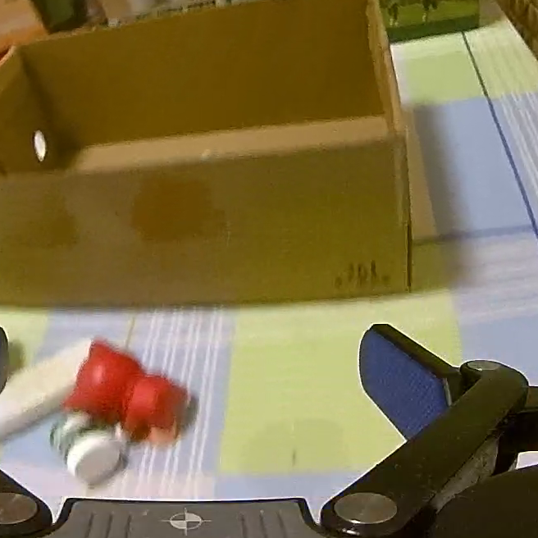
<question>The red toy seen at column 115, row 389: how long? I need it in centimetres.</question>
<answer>6.8</answer>
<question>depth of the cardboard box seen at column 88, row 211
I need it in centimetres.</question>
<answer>37.5</answer>
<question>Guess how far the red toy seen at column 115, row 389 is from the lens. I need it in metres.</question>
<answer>0.344</answer>
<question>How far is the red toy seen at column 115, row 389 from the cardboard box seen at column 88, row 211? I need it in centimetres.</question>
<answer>10.9</answer>
